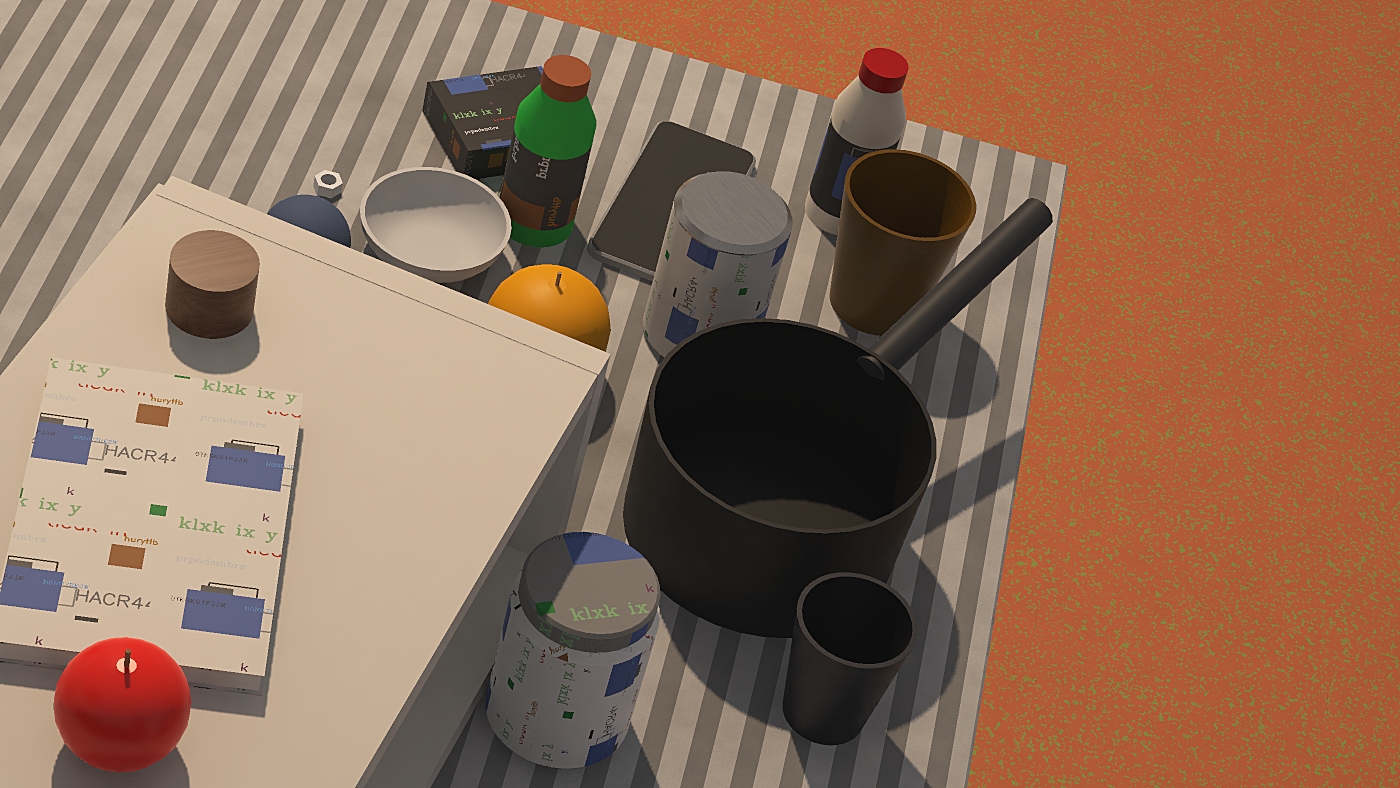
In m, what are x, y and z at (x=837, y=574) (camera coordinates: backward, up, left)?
(-1.641, -0.100, -0.076)

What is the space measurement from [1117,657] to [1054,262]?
58.7 cm

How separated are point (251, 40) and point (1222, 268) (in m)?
1.729

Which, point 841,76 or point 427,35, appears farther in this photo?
point 841,76

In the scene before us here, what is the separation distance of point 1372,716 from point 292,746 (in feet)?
6.090

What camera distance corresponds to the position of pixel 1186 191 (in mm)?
3541

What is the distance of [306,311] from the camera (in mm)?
1571

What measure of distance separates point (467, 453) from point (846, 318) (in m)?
0.447

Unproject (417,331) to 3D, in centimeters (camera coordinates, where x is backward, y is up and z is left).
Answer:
(-157.8, 3.3, 15.1)

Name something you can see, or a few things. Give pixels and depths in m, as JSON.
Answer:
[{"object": "nut", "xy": [325, 180], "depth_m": 1.901}, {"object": "cylinder", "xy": [212, 284], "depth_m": 1.522}]

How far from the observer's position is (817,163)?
195.7 cm

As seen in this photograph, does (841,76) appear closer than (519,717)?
No

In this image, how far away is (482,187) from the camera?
6.183ft

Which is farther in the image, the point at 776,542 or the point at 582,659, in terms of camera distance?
the point at 776,542

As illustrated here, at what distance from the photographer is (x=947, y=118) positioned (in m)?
3.546

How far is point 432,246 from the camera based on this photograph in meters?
1.876

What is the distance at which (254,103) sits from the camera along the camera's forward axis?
6.377 feet

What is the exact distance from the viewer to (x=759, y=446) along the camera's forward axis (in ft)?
5.937
